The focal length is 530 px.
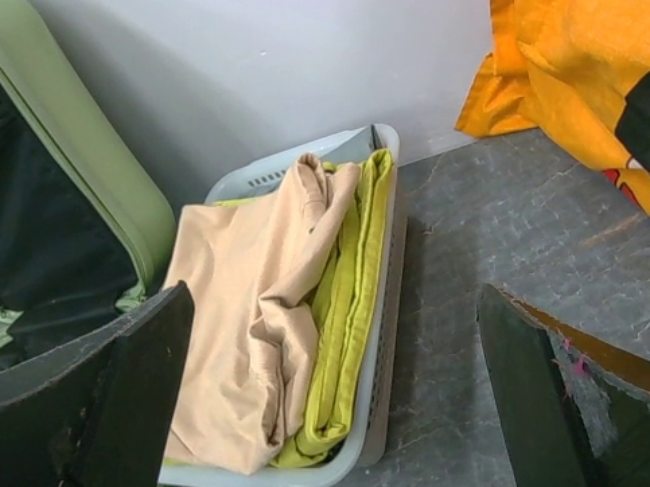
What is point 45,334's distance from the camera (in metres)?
0.712

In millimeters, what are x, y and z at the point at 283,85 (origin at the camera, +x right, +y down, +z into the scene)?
(-48, -182, 602)

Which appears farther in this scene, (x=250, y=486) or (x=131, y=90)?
(x=131, y=90)

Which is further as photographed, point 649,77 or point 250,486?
point 250,486

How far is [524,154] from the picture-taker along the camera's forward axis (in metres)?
0.546

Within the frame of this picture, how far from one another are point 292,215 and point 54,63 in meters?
0.289

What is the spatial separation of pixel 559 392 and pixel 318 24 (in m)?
0.504

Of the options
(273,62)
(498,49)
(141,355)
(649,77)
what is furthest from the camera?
(273,62)

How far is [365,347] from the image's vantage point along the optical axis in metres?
0.392

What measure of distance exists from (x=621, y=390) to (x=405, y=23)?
1.648ft

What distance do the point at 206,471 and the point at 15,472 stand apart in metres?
0.369

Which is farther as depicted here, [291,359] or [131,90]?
[131,90]

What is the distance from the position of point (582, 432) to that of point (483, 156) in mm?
522

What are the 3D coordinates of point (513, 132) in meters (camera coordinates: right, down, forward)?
(0.208, -0.122, 0.568)

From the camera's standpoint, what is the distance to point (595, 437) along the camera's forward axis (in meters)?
0.083

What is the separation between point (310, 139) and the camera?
665mm

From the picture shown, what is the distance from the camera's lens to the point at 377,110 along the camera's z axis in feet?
2.008

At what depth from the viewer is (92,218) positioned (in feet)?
1.903

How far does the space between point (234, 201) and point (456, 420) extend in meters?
0.322

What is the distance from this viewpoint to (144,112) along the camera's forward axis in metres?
0.666

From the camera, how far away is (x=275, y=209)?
481 millimetres

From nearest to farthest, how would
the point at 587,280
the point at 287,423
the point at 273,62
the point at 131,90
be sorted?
the point at 287,423 < the point at 587,280 < the point at 273,62 < the point at 131,90

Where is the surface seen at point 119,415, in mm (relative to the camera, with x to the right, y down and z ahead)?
(-39, 33, 102)
